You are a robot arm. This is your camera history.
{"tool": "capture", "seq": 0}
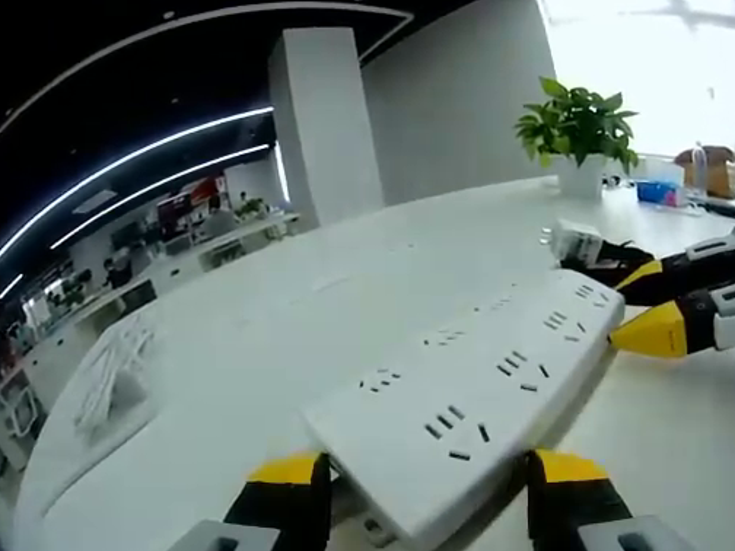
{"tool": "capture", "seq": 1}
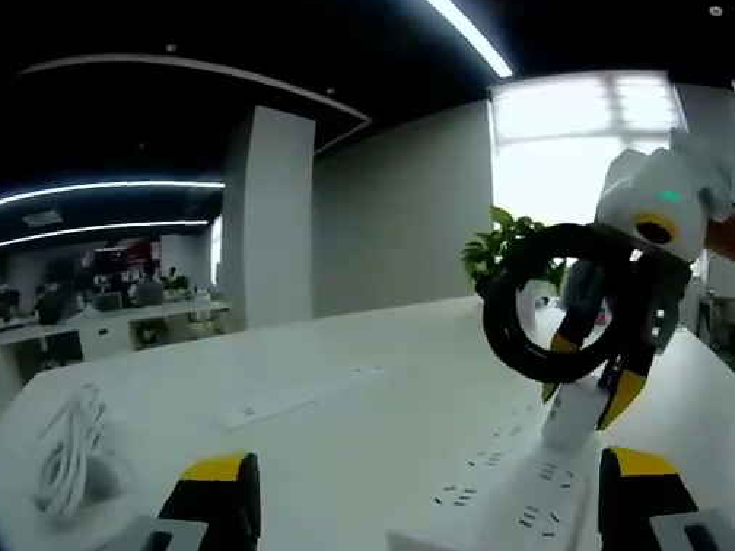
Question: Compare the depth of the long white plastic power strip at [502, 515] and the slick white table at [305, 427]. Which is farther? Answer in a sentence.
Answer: The slick white table is more distant.

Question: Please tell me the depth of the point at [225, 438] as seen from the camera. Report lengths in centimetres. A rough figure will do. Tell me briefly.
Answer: 26 cm.

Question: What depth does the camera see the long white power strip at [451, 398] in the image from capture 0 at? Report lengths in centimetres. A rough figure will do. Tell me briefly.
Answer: Roughly 10 cm.

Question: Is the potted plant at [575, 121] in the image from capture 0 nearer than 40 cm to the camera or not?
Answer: No.

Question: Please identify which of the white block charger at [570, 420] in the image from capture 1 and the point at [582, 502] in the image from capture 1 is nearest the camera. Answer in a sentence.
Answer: The point at [582, 502] in the image from capture 1 is nearer.

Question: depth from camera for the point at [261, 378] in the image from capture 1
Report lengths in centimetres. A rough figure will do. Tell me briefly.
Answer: 44 cm.

